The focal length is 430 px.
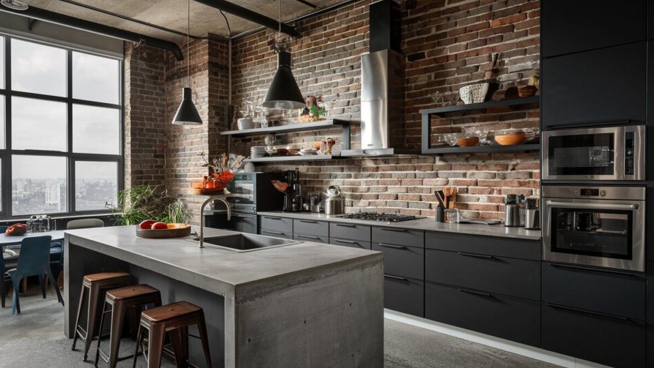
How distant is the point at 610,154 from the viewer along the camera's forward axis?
2.87m

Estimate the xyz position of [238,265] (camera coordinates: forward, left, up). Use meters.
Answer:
(2.23, 0.46, -0.42)

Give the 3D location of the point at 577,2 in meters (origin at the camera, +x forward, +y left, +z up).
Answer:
(3.01, -1.73, 1.26)

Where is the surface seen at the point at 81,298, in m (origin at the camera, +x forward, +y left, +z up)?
(3.30, 1.89, -0.88)

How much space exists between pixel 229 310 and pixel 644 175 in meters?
2.65

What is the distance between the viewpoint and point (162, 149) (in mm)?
6755

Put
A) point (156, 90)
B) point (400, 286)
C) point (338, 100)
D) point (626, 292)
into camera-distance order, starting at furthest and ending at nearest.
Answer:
point (156, 90) → point (338, 100) → point (400, 286) → point (626, 292)

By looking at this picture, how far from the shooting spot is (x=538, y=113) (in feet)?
12.1

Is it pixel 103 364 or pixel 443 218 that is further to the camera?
pixel 443 218

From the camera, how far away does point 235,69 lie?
6.33m

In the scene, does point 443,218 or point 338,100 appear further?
point 338,100

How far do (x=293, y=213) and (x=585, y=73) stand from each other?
125 inches

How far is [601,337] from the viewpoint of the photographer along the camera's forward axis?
9.50ft

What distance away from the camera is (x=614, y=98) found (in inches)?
113

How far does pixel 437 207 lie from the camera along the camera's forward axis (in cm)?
400

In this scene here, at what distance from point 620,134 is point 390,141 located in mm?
1945

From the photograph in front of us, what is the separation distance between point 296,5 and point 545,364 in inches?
174

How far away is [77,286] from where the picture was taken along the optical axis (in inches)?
139

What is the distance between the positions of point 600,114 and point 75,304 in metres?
4.21

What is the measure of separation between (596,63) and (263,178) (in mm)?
3643

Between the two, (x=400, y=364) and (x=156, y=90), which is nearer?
(x=400, y=364)

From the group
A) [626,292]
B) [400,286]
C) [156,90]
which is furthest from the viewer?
[156,90]

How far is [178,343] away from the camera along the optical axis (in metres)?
2.91
